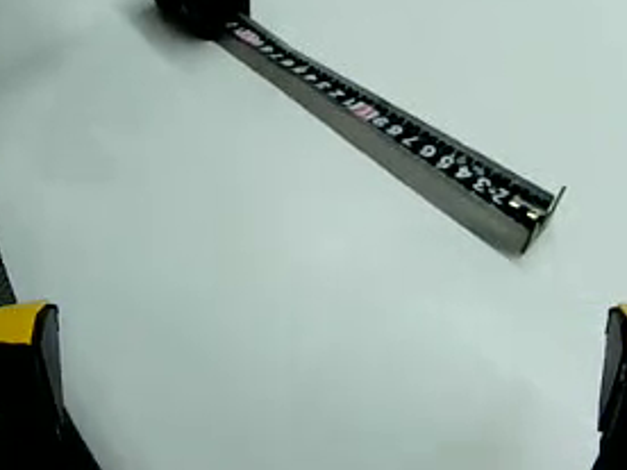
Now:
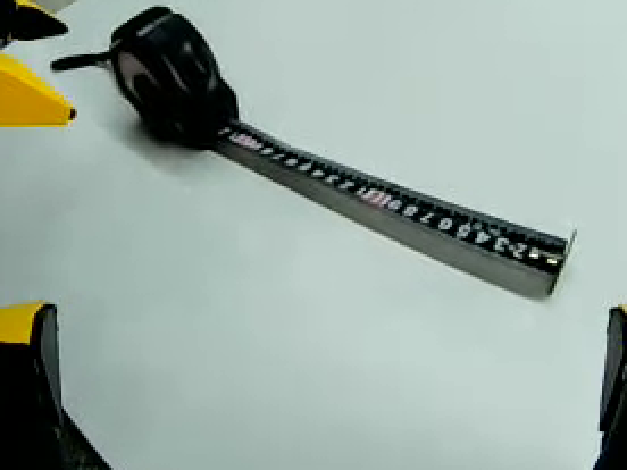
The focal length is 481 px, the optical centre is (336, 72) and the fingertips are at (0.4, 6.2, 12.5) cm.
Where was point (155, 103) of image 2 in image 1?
out of view
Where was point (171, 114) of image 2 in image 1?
out of view
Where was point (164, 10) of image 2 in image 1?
out of view
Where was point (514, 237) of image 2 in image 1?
[498, 180]
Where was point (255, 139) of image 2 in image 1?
[258, 36]
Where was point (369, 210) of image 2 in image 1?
[354, 123]
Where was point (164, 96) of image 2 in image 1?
out of view
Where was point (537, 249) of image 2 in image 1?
[519, 199]
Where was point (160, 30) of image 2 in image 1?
out of view
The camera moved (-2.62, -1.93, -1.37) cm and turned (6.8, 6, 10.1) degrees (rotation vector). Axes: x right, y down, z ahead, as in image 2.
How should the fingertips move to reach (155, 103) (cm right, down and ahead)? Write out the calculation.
In image 1: out of view, so can't triangulate
Estimated depth ≈ 31.4 cm
Right of the camera ≈ -12.4 cm
Down from the camera ≈ 2.1 cm
From the fingertips = (right, down, depth) - fingertips = (-12.4, 2.1, 31.4) - (0.4, 6.2, 12.5) = (-12.8, -4.1, 18.9) cm
Between the fingers? no
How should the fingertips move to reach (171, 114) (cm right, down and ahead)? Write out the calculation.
In image 1: out of view, so can't triangulate
Estimated depth ≈ 31.2 cm
Right of the camera ≈ -11.2 cm
Down from the camera ≈ 2.8 cm
From the fingertips = (right, down, depth) - fingertips = (-11.2, 2.8, 31.2) - (0.4, 6.2, 12.5) = (-11.6, -3.4, 18.7) cm
Between the fingers? no
